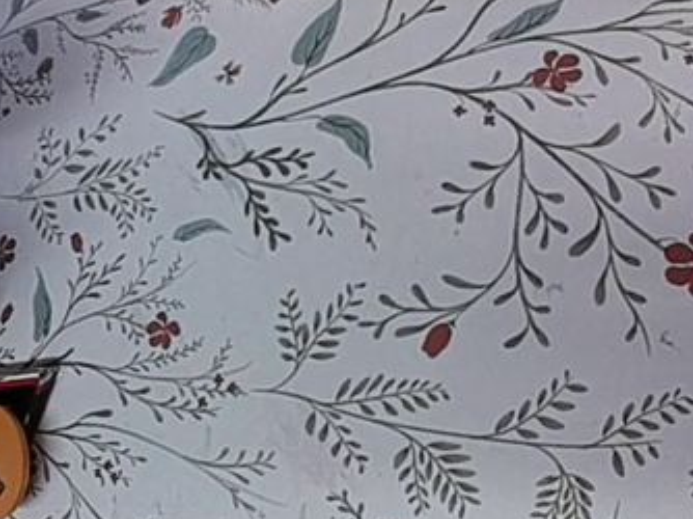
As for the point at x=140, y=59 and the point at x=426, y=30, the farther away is the point at x=140, y=59.
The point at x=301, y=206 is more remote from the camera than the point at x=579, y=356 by 47 millimetres.
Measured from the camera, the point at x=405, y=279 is 218 millimetres away.
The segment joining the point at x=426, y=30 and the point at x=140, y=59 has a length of 128 millimetres.
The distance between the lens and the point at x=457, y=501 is 195 millimetres.
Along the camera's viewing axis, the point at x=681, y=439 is 175 millimetres out.
